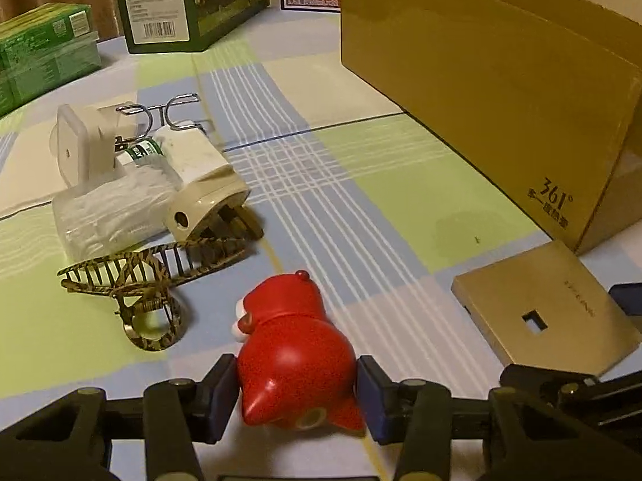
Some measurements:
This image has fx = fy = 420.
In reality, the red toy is 4.0 centimetres wide.
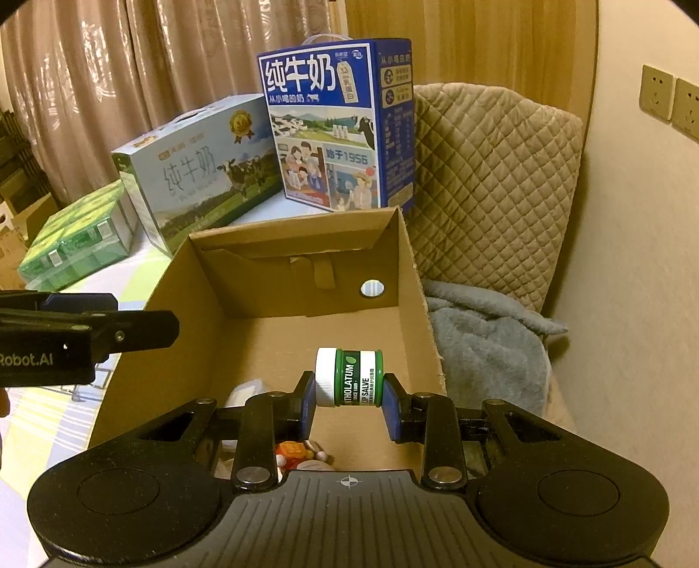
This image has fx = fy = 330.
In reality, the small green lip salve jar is 2.8 centimetres wide.
